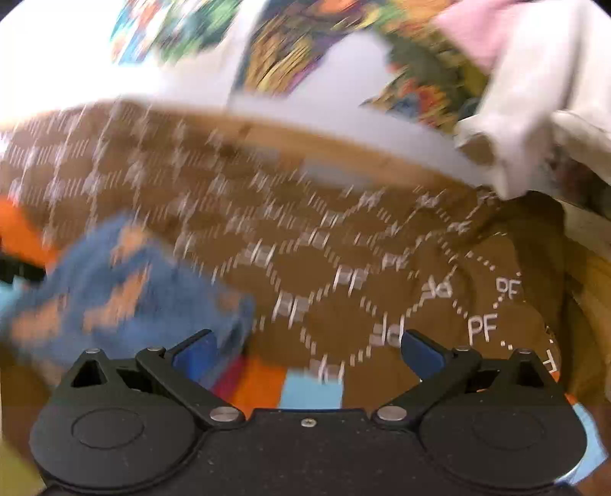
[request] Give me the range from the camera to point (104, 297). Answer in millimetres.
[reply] ~217 millimetres
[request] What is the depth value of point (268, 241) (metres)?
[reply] ~0.329 metres
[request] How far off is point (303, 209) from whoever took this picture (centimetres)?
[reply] ~46.1 centimetres
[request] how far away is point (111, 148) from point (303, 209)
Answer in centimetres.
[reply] ~35.1 centimetres
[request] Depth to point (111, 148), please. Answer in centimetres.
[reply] ~36.1 centimetres
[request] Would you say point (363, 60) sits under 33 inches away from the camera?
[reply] yes
